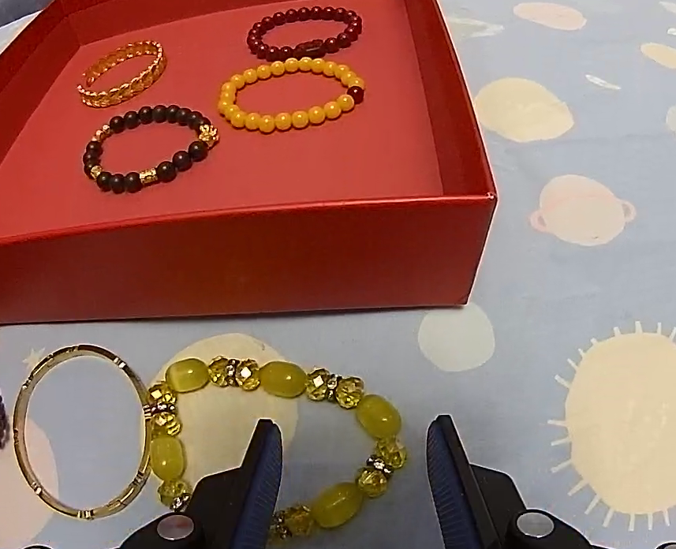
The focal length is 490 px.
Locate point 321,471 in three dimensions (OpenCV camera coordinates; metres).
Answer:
(-0.005, 0.055, 0.130)

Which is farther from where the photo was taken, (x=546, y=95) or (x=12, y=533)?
(x=546, y=95)

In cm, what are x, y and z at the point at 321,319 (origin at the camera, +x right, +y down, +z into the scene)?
(-0.5, 1.4, 15.8)

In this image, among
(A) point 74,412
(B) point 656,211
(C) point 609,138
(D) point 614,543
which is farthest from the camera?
(C) point 609,138

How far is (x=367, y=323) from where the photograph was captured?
0.509ft

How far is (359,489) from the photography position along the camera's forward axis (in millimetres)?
124

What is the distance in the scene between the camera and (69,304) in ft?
0.50

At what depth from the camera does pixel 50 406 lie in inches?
5.79

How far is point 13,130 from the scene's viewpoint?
239 mm

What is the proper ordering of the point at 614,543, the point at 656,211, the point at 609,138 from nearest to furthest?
the point at 614,543 < the point at 656,211 < the point at 609,138

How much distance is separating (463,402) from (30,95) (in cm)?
30.0

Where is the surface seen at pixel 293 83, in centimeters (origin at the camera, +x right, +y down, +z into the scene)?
(-2.3, -9.5, 22.9)

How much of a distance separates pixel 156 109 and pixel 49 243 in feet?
0.40

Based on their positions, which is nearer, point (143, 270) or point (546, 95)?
point (143, 270)

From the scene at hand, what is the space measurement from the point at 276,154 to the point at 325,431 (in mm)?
117

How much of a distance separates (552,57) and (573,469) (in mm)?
214

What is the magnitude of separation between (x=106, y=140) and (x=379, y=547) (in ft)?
0.72

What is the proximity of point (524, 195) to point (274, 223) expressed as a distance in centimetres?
10.6

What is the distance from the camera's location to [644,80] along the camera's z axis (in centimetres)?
21.9

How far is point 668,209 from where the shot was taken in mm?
169

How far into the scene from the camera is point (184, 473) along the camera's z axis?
0.436 ft

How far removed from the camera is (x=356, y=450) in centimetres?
13.3

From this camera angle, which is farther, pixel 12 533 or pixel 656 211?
pixel 656 211
